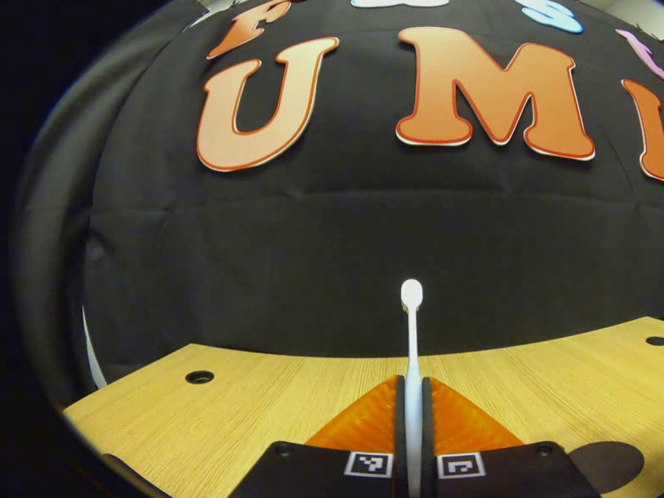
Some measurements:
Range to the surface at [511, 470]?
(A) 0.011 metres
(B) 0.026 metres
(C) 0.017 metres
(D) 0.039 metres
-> D
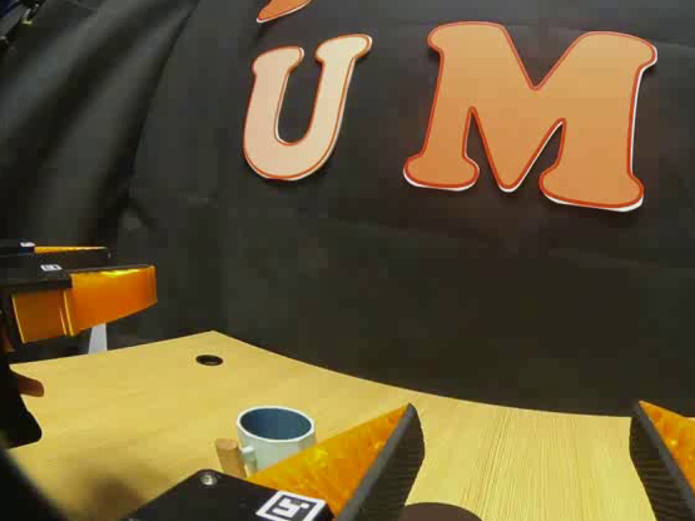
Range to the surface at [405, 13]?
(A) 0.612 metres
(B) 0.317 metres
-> A
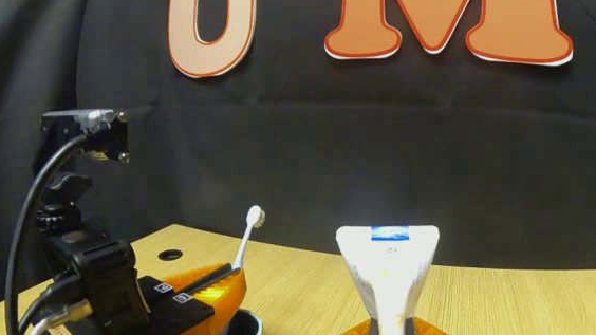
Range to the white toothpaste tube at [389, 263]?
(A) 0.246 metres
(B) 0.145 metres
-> B
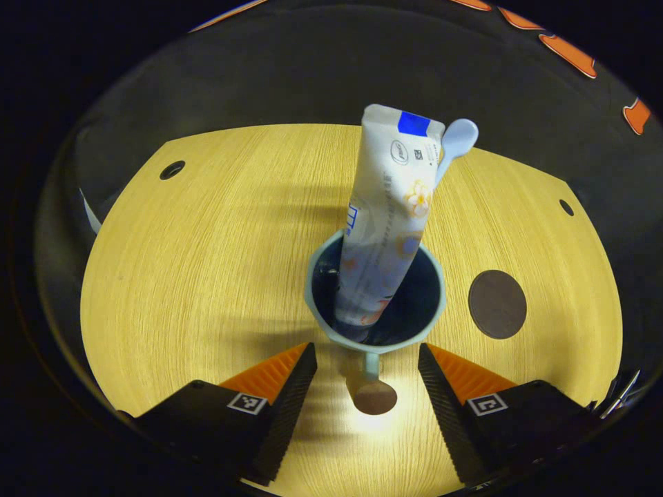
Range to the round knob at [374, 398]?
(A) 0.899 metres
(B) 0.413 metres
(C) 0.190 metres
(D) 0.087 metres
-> D
